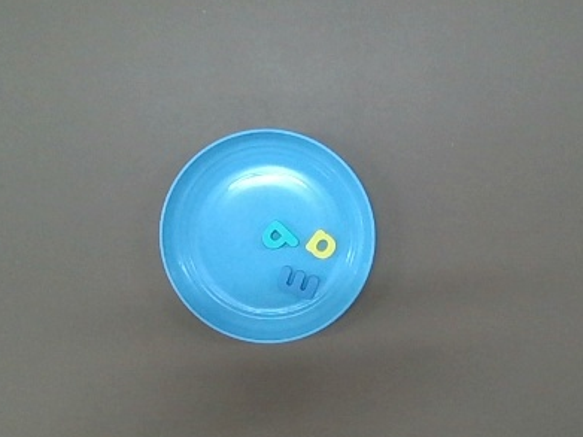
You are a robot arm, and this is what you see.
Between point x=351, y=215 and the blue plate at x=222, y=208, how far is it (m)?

0.121

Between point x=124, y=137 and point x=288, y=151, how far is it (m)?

0.155

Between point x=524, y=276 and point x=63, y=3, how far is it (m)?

0.502

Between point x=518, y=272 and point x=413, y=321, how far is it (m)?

0.111

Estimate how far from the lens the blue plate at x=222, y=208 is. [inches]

21.6

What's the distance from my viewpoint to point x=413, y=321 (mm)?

558

